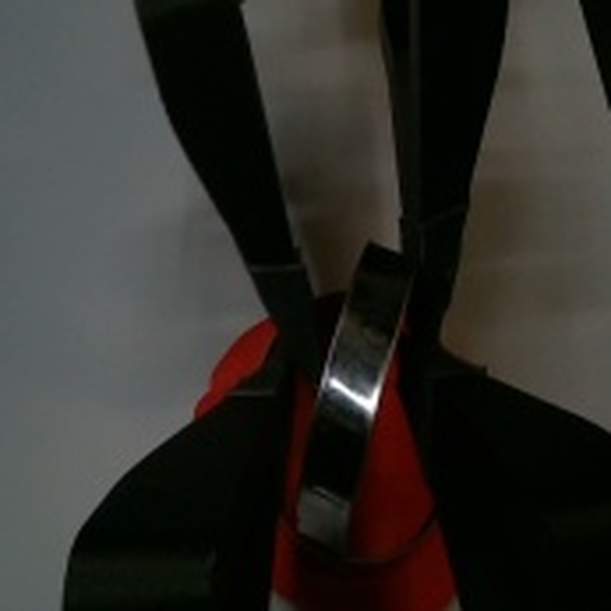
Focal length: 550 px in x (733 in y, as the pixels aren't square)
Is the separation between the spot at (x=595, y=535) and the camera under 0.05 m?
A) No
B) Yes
A
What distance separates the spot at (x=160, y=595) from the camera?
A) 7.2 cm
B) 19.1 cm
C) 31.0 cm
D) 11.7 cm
A
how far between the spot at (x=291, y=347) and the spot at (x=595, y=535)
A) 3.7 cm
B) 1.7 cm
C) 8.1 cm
C
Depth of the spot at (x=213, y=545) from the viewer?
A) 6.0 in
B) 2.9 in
B
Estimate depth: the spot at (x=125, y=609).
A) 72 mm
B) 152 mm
A
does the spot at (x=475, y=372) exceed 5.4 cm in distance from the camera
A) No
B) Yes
B
